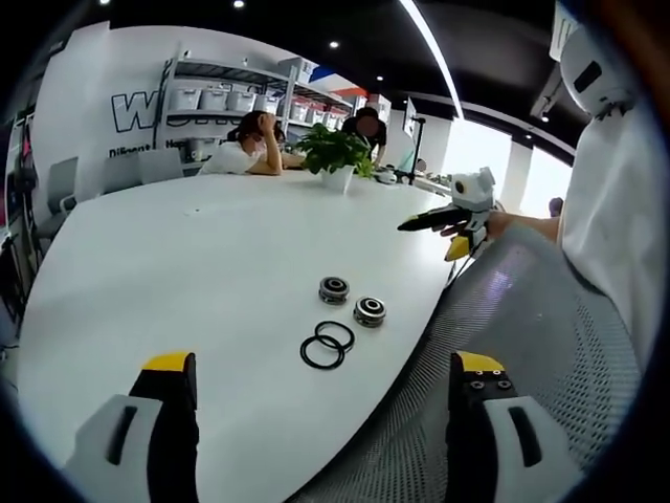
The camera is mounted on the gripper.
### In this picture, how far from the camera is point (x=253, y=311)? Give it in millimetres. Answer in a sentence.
The distance between the lens and point (x=253, y=311) is 254 mm.

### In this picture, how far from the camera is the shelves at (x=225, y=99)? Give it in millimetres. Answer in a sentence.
The distance between the lens and the shelves at (x=225, y=99) is 1664 mm.

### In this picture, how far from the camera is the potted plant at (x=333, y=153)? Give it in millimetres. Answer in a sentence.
The distance between the lens and the potted plant at (x=333, y=153) is 887 mm.

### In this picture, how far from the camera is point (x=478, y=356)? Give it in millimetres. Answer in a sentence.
The distance between the lens and point (x=478, y=356) is 90 mm.

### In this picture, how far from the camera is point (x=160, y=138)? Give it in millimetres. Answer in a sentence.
The distance between the lens and point (x=160, y=138) is 1551 mm.

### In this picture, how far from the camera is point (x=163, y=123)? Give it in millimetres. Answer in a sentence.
The distance between the lens and point (x=163, y=123) is 1389 mm.

